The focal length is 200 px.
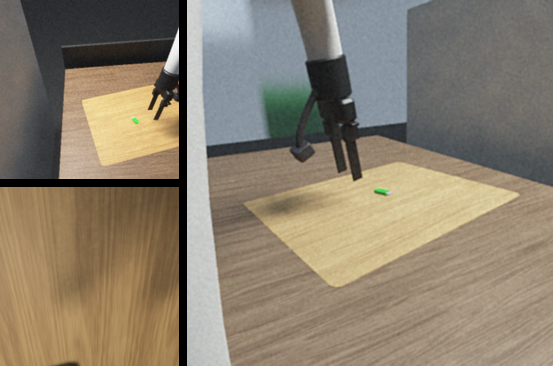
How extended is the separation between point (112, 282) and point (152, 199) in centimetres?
5.6

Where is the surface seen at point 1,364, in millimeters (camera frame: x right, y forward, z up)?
(-76, 164, -75)

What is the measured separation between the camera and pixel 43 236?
0.374 feet

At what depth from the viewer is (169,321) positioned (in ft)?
0.529

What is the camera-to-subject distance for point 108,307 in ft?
0.481

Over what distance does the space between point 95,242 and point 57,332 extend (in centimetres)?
7.7

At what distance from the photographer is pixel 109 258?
0.417ft

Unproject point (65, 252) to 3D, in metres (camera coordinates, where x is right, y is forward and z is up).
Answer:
(-0.015, 0.121, 0.015)

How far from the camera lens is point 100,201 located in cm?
10.9

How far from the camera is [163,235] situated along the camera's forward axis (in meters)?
0.124

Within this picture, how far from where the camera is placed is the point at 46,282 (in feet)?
0.426

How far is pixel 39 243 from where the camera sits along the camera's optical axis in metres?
0.116

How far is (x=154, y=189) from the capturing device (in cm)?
11.0

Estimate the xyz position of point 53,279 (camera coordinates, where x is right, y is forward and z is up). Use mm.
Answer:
(-24, 129, -2)
